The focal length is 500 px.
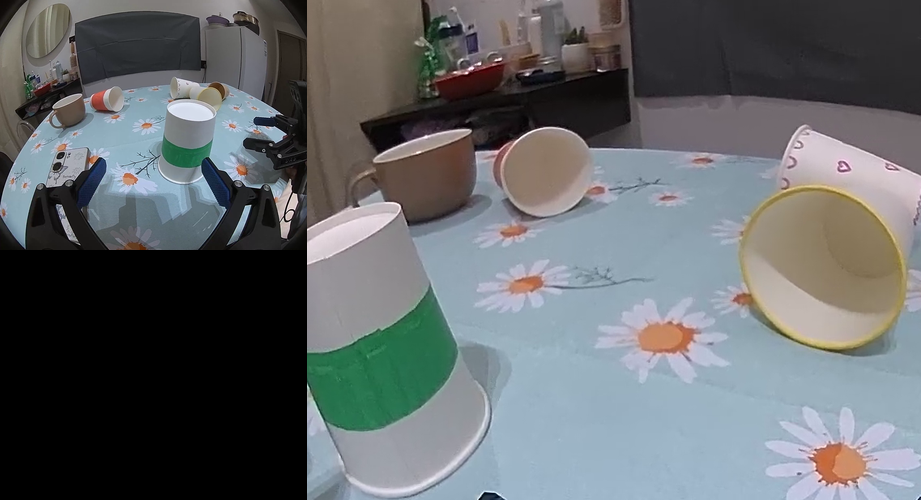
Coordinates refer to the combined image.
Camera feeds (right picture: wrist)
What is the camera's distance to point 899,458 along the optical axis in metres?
0.143

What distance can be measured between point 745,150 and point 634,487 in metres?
0.998

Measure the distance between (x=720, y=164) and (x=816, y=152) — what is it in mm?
216

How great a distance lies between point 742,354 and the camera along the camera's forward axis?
213mm

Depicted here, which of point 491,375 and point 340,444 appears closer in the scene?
point 340,444

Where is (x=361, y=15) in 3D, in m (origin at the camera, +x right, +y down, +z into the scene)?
(-0.707, -0.667, 1.133)

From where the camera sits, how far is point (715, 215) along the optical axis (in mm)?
372

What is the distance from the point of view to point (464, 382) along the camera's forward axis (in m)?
0.185

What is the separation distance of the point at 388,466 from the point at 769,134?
1004 millimetres

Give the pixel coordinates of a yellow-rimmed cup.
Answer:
(826, 269)

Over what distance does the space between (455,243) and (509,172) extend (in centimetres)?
6.9

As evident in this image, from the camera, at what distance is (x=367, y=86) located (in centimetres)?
121.0

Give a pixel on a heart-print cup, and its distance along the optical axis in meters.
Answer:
(858, 176), 0.276 meters

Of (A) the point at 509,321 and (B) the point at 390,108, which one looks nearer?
(A) the point at 509,321

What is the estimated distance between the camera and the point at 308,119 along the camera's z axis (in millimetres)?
1089

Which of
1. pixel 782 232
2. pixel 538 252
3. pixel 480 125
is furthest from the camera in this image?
pixel 480 125

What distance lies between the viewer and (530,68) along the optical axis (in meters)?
1.177

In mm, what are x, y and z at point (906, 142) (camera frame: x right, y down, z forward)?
(558, -240, 851)

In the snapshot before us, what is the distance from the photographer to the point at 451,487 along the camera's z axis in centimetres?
16.2
